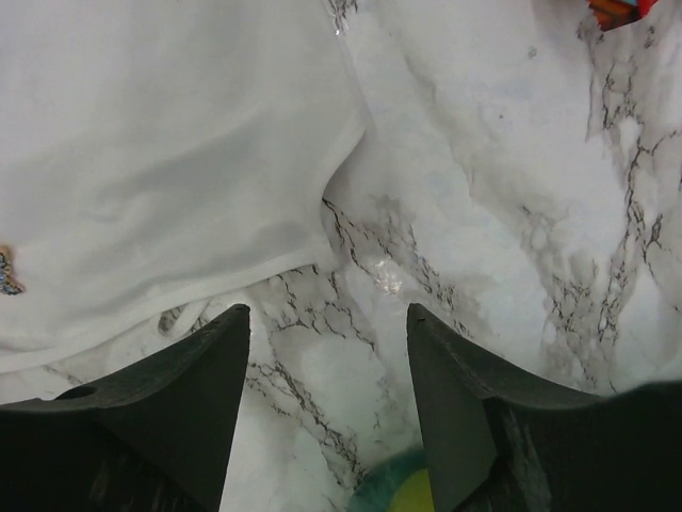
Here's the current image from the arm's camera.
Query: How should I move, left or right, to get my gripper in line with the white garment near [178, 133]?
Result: From what I can see, left.
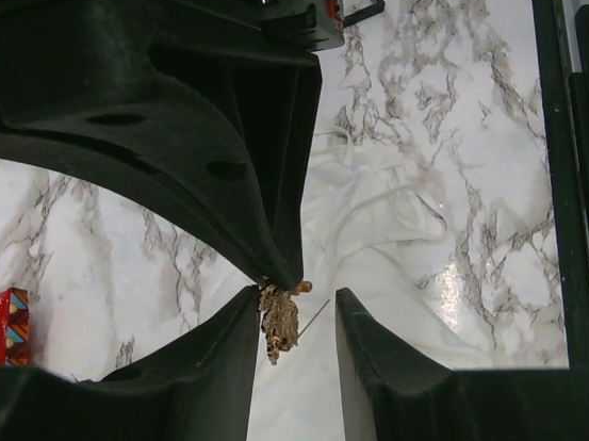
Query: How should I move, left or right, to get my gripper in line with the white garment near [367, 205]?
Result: From what I can see, right.
